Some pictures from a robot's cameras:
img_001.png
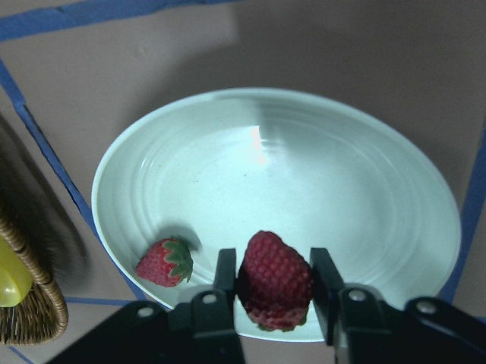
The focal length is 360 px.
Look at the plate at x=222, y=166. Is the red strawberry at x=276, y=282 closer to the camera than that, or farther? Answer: closer
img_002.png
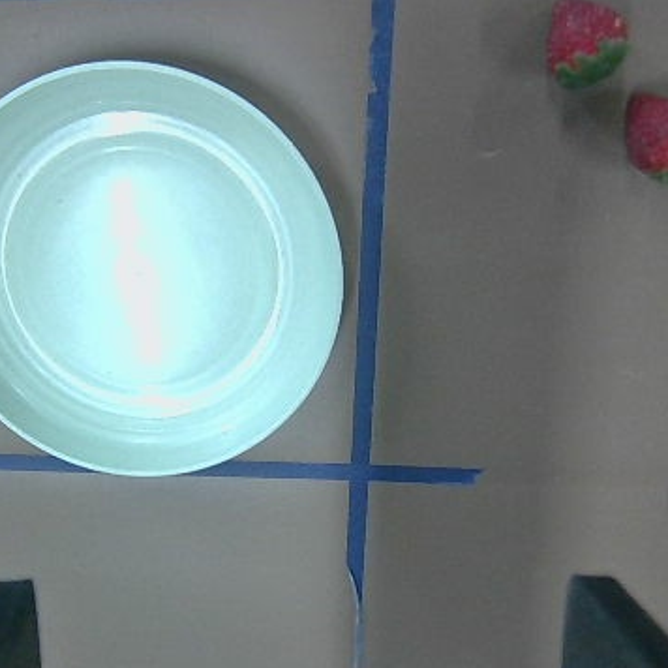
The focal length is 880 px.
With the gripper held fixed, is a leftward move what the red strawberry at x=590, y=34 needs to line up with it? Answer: Yes
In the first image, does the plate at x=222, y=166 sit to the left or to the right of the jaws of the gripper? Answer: left
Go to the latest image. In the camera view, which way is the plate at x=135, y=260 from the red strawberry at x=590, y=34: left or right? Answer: left
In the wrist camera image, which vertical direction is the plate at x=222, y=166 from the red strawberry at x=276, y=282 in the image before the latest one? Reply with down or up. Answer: up
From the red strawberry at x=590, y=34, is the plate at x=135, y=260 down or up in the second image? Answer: down
